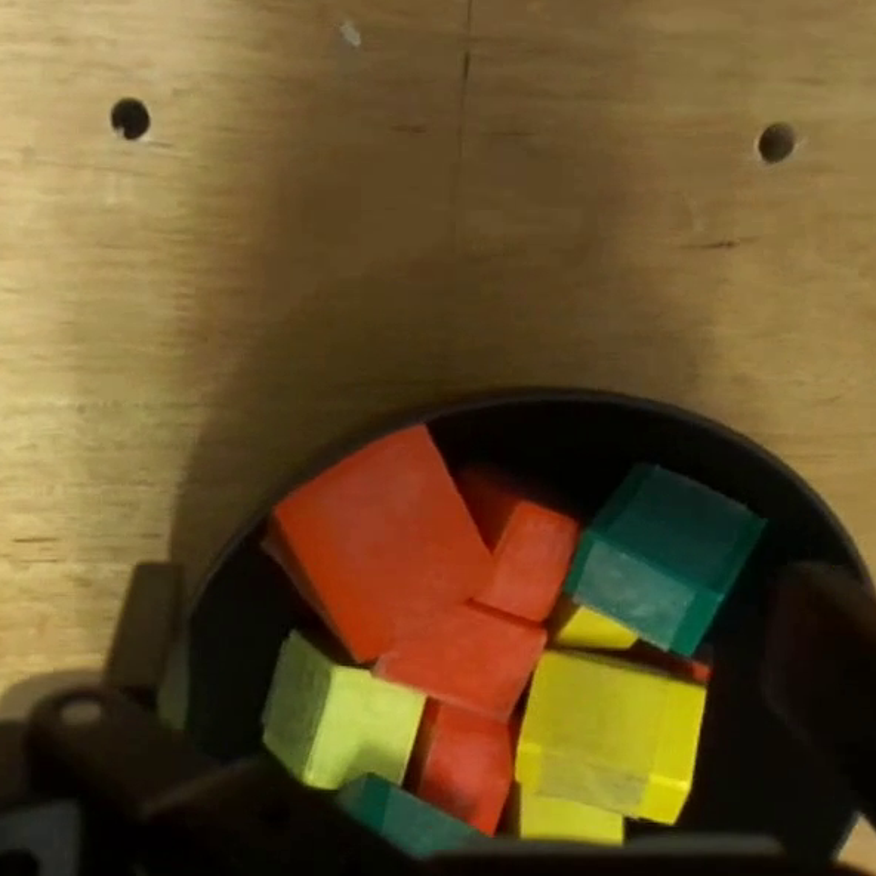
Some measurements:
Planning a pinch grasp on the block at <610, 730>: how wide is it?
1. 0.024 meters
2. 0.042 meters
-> 2
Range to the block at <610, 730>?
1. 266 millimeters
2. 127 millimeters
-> 1
